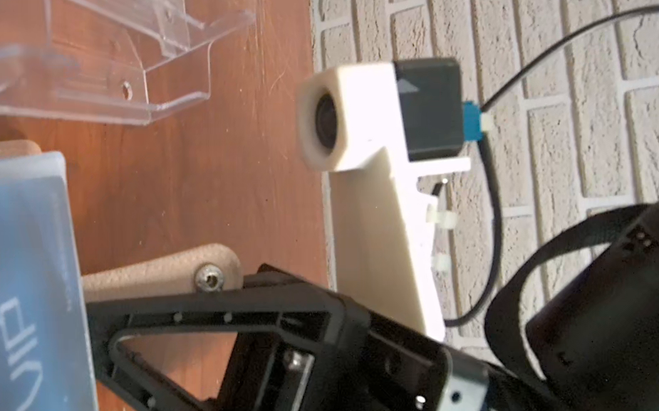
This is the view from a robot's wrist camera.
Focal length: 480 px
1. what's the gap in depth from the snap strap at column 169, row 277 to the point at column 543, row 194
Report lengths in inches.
20.5 inches
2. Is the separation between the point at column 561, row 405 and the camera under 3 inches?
no
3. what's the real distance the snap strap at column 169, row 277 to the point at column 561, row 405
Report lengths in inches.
5.6 inches
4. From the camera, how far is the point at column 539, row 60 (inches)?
26.4 inches
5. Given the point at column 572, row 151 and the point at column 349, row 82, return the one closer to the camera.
the point at column 349, row 82
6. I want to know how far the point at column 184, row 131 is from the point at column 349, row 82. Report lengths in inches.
4.1 inches
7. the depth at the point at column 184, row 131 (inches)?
9.3 inches
